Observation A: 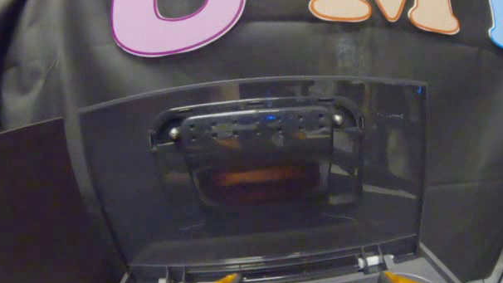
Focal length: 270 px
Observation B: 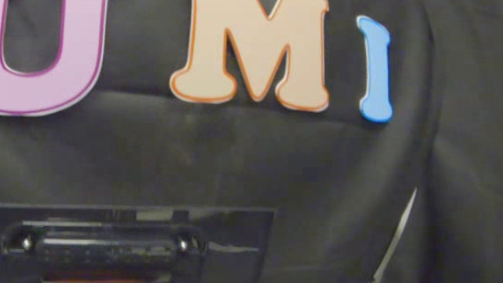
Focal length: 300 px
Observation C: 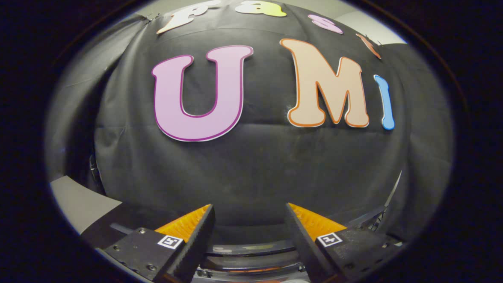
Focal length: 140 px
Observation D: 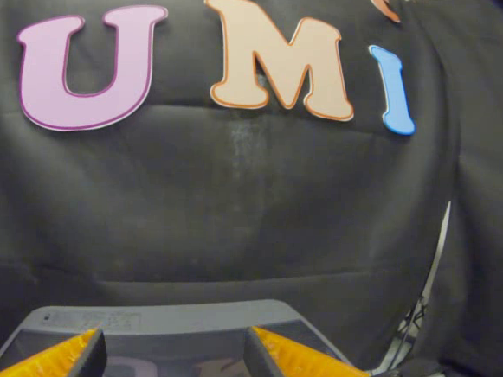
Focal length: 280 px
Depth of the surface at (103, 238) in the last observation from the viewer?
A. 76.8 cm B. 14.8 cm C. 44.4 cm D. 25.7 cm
C
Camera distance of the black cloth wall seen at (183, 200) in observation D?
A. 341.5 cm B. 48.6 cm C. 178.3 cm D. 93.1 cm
B
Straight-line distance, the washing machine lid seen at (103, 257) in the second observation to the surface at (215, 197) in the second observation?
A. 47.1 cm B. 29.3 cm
B
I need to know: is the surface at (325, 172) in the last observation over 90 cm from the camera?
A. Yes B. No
B
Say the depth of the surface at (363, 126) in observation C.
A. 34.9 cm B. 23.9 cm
A
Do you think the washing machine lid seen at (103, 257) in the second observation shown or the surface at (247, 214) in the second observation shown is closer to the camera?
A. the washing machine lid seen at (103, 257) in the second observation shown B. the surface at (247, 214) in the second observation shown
A
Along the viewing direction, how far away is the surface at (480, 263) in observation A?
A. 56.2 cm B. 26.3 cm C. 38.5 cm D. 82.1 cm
A
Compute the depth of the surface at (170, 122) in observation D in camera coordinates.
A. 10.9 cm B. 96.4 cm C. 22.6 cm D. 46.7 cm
D
